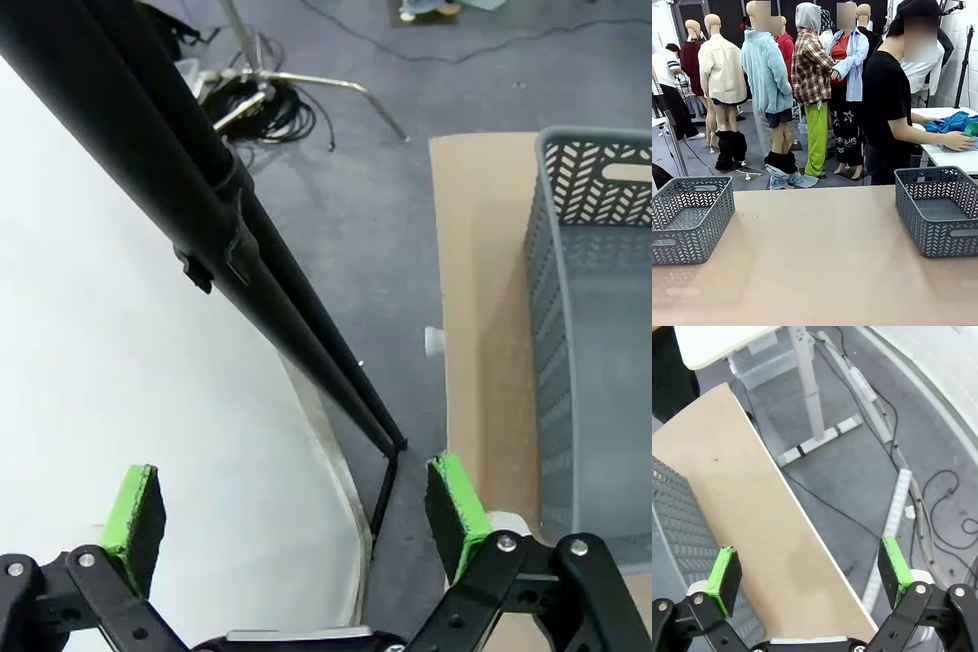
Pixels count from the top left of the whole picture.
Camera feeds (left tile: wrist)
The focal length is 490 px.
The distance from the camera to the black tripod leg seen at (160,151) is 14.7 cm.
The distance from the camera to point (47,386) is 35.8 cm.
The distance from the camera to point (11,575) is 7.8 cm.
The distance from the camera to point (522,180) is 44.5 cm.
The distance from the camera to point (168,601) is 36.6 cm.
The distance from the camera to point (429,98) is 162.0 cm.
